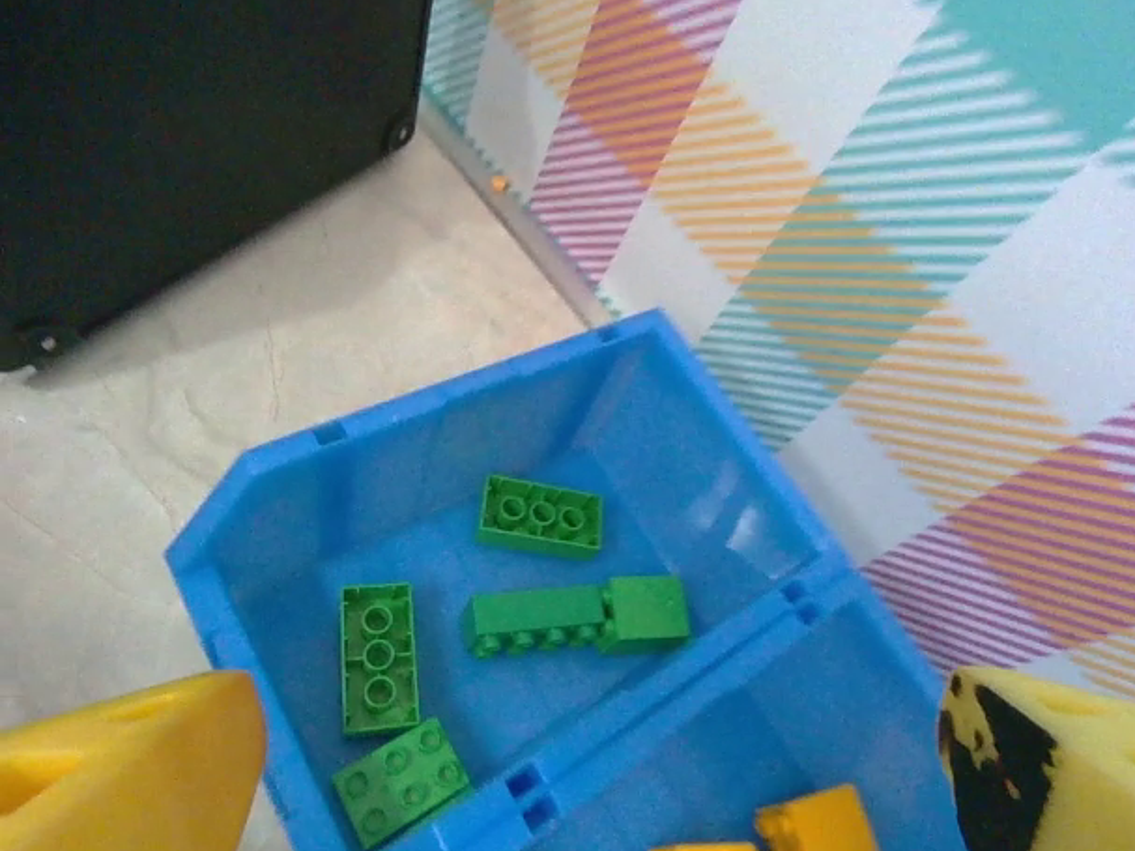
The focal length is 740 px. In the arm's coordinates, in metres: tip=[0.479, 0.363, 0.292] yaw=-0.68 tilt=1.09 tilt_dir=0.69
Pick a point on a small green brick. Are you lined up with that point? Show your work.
Small green brick: at (408, 777)
Where the gripper would land if lowered straight down: (411, 835)
Gap right in the image ≈ 0.007 m
Gap up in the image ≈ 0.029 m
Image right, in the arm's axes = (cos(yaw), sin(yaw)) = (cos(-0.68), sin(-0.68)) = (0.778, -0.629)
Image up, in the arm's axes = (-sin(yaw), cos(yaw)) = (0.629, 0.778)
Move = gap right * image right + gap up * image up = 0.007 * (0.778, -0.629) + 0.029 * (0.629, 0.778) = (0.024, 0.018) m
Goal = tip + move = (0.479, 0.363) + (0.024, 0.018) = (0.503, 0.381) m
Distance to move = sqrt(0.024^2 + 0.018^2) = 0.030 m
Lined up (within 0.02 m)? 0.030 >= 0.02, so no
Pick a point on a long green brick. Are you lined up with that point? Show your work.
Long green brick: at (380, 683)
Where the gripper would land if lowered straight down: (411, 835)
Gap right in the image ≈ -0.009 m
Gap up in the image ≈ 0.067 m
Image right, in the arm's axes = (cos(yaw), sin(yaw)) = (cos(-0.68), sin(-0.68)) = (0.778, -0.629)
Image up, in the arm's axes = (-sin(yaw), cos(yaw)) = (0.629, 0.778)
Move = gap right * image right + gap up * image up = -0.009 * (0.778, -0.629) + 0.067 * (0.629, 0.778) = (0.035, 0.058) m
Goal = tip + move = (0.479, 0.363) + (0.035, 0.058) = (0.514, 0.421) m
Distance to move = sqrt(0.035^2 + 0.058^2) = 0.068 m
Lined up (within 0.02 m)? 0.068 >= 0.02, so no
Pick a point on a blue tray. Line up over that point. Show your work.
Blue tray: at (601, 758)
Where the gripper would land if lowered straight down: (411, 835)
Gap right in the image ≈ 0.060 m
Gap up in the image ≈ 0.025 m
Image right, in the arm's axes = (cos(yaw), sin(yaw)) = (cos(-0.68), sin(-0.68)) = (0.778, -0.629)
Image up, in the arm's axes = (-sin(yaw), cos(yaw)) = (0.629, 0.778)
Move = gap right * image right + gap up * image up = 0.060 * (0.778, -0.629) + 0.025 * (0.629, 0.778) = (0.062, -0.018) m
Goal = tip + move = (0.479, 0.363) + (0.062, -0.018) = (0.541, 0.345) m
Distance to move = sqrt(0.062^2 + (-0.018)^2) = 0.065 m
Already lined up (within 0.02 m)? 0.065 >= 0.02, so no
